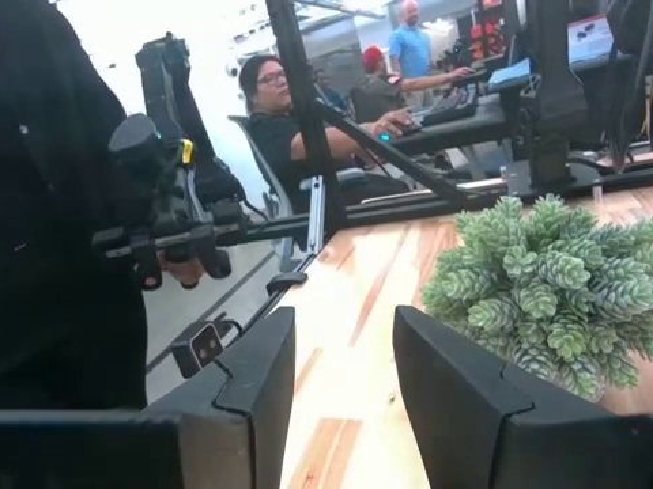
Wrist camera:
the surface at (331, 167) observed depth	79 cm
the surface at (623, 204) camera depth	62 cm
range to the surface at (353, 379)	41 cm
